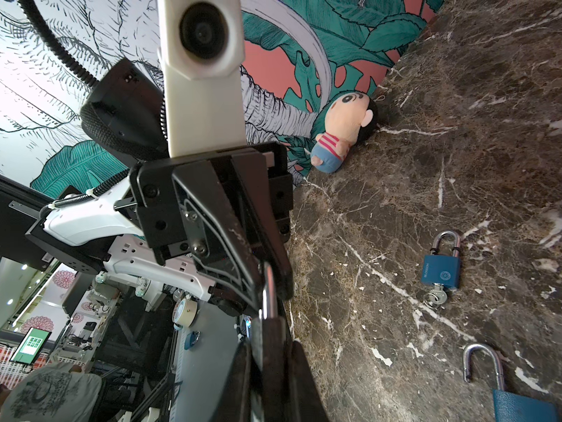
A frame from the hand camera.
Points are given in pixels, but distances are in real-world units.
1. Q: distance between the point at (467, 39) and the point at (273, 222)?
about 58.2 cm
2. Give me the range from the camera to the point at (68, 162).
about 58.7 cm
3. Measure how far the point at (62, 14) and the point at (68, 162) are from each other.
about 30.7 cm
4. From this vantage point, how far off is the point at (467, 39)?
about 46.9 cm
5. How much distance lies between the point at (443, 210) and the point at (461, 199), point to point?
about 2.4 cm
6. Please report the distance between the lens and the point at (273, 222).
about 10.5 cm
7. In this image, which is closer: the point at (443, 210) or the point at (88, 44)?
the point at (443, 210)
